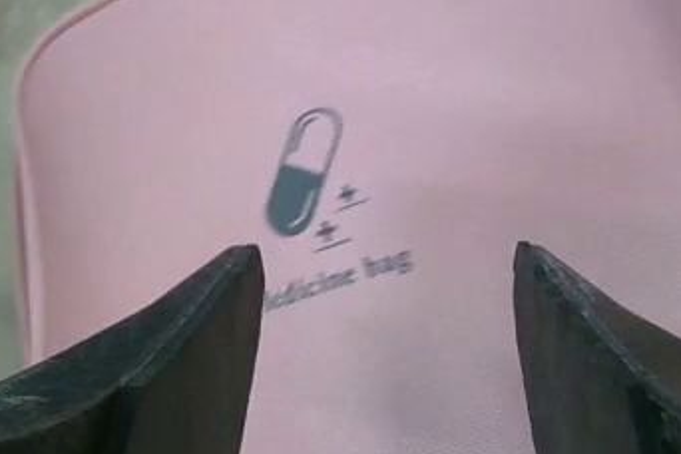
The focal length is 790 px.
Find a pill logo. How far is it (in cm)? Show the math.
Position in the image: (315, 136)
Opposite edges: (282, 233), (323, 108)
Apparent size = √((323 - 282)² + (233 - 108)²) = 132 px
Real size ≈ 4.0 cm
Depth = focal length · real size / apparent size = 790 · 4.0 / 132 = 23.9 cm
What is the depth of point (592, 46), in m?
0.213
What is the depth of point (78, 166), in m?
0.276
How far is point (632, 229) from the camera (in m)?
0.197
